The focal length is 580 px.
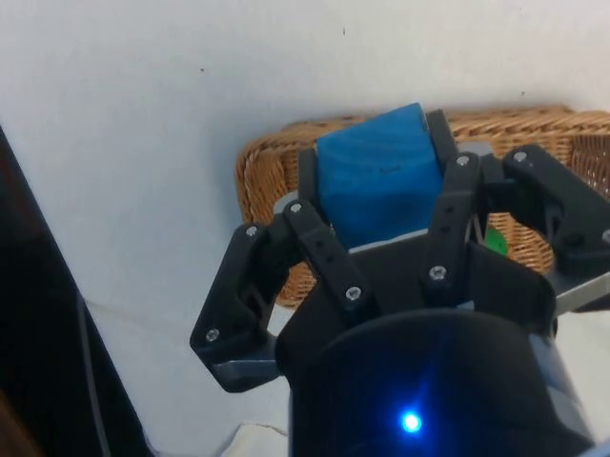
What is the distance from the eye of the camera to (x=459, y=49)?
435 millimetres

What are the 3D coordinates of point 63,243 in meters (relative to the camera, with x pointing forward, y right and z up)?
(0.576, -0.241, -0.005)

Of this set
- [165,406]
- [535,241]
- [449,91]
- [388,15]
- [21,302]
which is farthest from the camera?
[21,302]

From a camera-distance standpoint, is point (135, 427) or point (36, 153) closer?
point (36, 153)

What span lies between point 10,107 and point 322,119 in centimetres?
25.7

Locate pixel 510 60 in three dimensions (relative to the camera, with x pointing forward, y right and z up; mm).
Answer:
(438, 152, 134)

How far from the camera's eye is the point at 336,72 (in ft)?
1.48

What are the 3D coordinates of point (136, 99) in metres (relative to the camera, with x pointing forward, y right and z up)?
(0.473, -0.139, 0.113)

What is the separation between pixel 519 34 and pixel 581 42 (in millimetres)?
46

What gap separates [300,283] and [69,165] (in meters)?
0.23

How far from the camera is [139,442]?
84.9cm

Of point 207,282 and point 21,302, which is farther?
point 21,302

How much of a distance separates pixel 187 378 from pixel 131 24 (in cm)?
43.0

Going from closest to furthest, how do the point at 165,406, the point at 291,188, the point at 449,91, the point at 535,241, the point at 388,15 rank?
the point at 388,15, the point at 449,91, the point at 291,188, the point at 535,241, the point at 165,406

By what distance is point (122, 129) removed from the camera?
49.1 cm

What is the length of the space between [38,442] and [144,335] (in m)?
0.39

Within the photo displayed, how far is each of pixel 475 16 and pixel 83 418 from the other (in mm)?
916

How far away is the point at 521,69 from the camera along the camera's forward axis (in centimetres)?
44.2

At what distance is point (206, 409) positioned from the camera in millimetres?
750

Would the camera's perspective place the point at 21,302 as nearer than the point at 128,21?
No

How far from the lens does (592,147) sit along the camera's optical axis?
0.45 m

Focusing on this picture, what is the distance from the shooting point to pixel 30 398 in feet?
3.14

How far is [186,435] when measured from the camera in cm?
79.0
